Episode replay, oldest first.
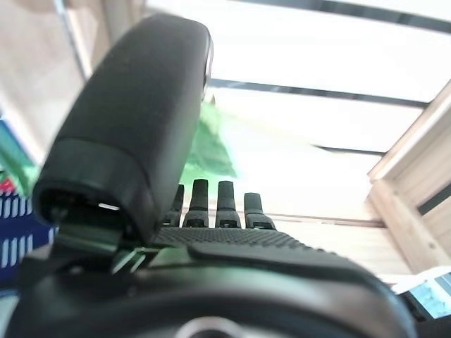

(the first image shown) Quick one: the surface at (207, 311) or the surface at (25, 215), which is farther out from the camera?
The surface at (25, 215)

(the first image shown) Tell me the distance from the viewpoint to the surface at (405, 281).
238 mm

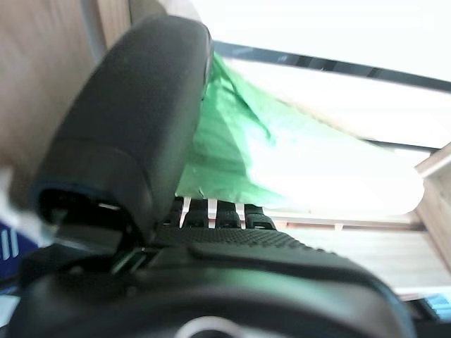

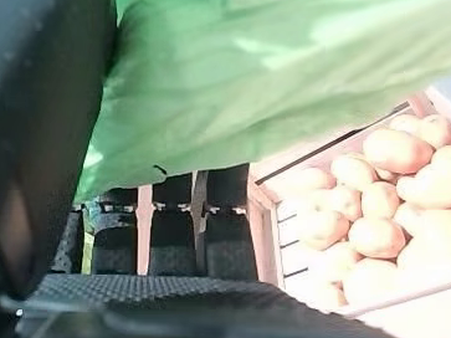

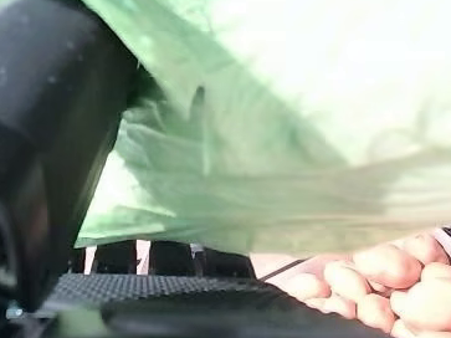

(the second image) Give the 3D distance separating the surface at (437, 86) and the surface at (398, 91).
35 mm

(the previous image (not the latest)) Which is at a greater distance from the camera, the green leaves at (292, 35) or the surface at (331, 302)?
The surface at (331, 302)

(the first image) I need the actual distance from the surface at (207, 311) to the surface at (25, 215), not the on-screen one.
653 mm

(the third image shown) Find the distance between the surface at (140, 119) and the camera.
100 mm

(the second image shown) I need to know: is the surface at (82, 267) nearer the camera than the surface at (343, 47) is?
Yes

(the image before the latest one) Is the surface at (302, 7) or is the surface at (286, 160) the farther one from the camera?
The surface at (286, 160)

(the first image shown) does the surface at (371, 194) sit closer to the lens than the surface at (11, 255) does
Yes

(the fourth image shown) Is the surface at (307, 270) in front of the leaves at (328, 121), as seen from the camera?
No

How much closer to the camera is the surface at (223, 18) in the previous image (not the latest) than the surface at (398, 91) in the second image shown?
94 mm

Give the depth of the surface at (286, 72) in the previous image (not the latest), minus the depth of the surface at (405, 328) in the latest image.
-475 mm

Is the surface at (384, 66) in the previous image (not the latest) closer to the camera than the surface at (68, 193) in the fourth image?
No

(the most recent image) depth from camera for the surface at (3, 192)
45 mm

